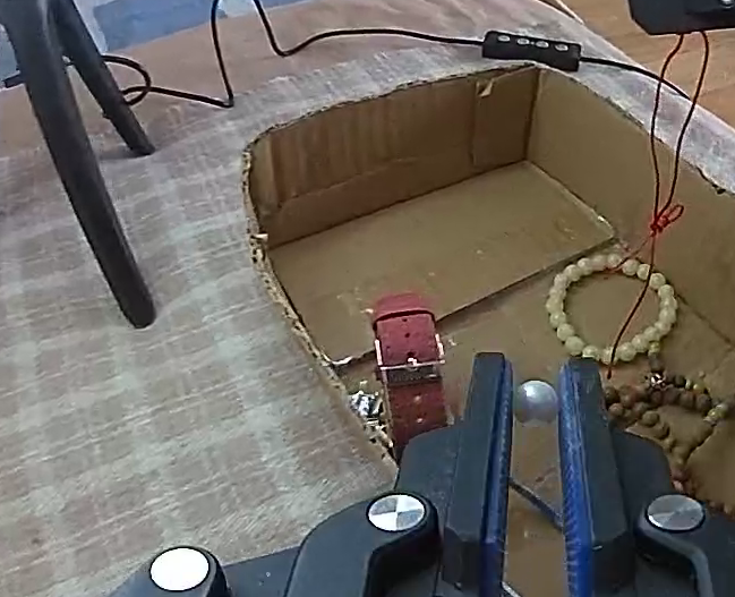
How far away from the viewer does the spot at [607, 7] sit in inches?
approximately 50.0 inches
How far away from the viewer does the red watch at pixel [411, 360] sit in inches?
approximately 8.6 inches
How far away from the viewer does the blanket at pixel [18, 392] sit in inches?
approximately 11.1 inches
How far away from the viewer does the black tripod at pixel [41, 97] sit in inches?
approximately 10.6 inches
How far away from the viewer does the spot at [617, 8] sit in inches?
approximately 49.6 inches
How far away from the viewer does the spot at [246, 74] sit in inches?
approximately 17.8 inches
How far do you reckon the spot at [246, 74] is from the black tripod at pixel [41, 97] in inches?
approximately 8.0 inches
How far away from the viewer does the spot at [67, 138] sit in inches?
approximately 11.0 inches
